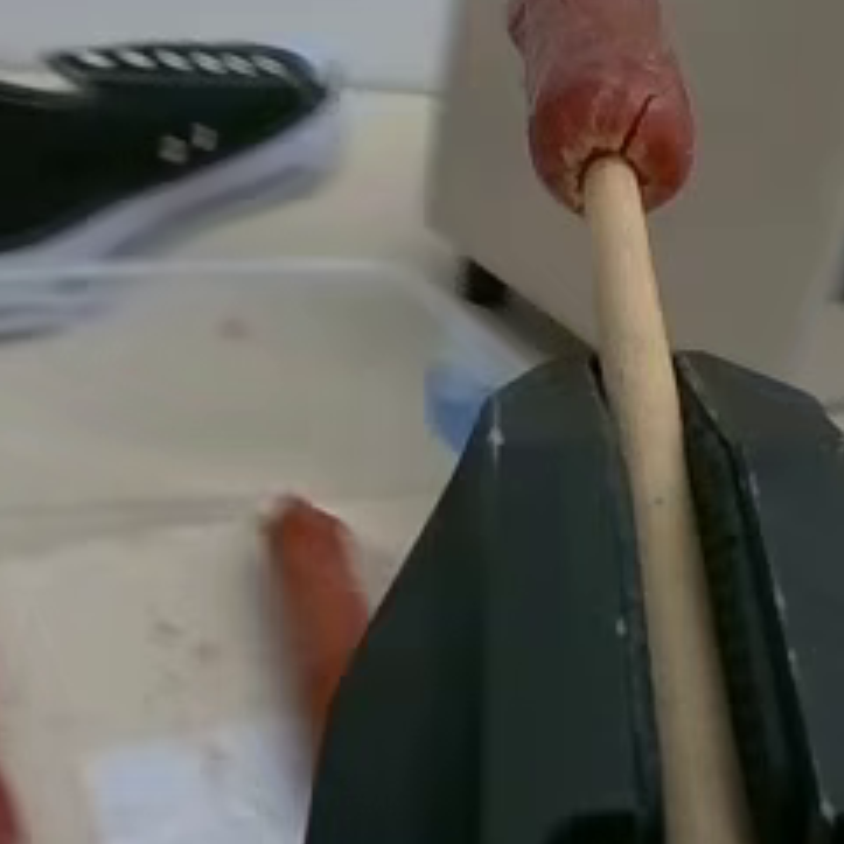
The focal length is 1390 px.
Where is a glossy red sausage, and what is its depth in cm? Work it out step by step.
Location: (600, 64)
Opposite edges: (525, 90), (680, 65)
Apparent size = sqrt((680 - 525)^2 + (90 - 65)^2) = 157 px
True size: about 1.5 cm
Distance = focal length * true size / apparent size = 1390 * 1.5 / 157 = 13.3 cm
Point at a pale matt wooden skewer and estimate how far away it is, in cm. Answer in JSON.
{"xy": [653, 492], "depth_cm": 7.9}
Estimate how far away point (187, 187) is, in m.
0.491
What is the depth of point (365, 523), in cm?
34.1
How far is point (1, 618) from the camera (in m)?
0.283
